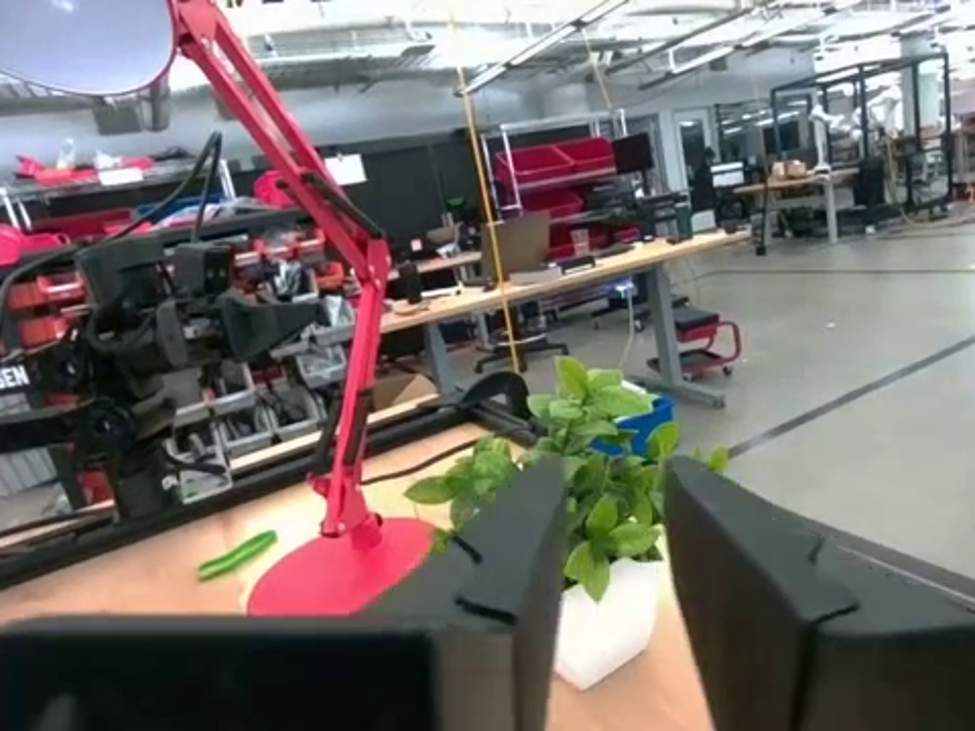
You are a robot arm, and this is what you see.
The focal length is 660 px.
### Relative to my gripper, is the plant on the left or the right?
right

### Tell me whether the jaws would still fall short of the plant once pushed 0.07 meters along their axis.
yep

